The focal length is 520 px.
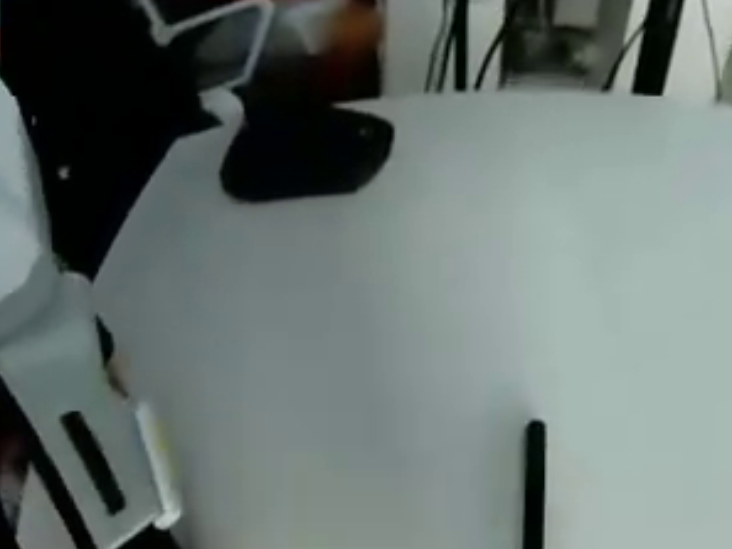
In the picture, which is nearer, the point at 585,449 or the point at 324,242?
the point at 585,449

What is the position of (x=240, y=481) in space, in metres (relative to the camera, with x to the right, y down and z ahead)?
(-0.048, 0.068, 0.172)

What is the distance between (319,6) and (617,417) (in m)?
1.241

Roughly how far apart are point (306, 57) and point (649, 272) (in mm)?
1170

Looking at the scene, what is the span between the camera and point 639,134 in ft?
0.954

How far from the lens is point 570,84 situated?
1.891 meters

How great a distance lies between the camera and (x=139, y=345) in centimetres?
23.1

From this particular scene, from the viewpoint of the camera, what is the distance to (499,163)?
0.914 feet

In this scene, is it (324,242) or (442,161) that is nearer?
(324,242)

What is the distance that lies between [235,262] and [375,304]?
0.269 feet

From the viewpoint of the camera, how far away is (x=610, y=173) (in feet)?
0.858

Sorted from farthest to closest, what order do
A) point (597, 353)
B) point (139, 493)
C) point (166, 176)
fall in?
1. point (166, 176)
2. point (597, 353)
3. point (139, 493)

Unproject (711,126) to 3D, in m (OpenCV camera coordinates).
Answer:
(0.223, -0.116, 0.295)

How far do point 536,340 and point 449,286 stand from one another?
4.5 cm

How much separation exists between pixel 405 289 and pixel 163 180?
0.209 meters

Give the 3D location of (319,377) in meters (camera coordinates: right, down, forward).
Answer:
(-0.018, 0.038, 0.196)

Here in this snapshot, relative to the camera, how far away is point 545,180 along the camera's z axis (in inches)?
10.30

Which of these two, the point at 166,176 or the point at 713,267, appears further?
the point at 166,176

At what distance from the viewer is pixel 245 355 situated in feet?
0.695

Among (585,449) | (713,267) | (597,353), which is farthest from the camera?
(713,267)

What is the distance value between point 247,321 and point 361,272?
0.178 ft

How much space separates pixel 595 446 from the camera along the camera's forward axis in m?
0.154

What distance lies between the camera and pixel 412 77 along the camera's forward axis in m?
1.506
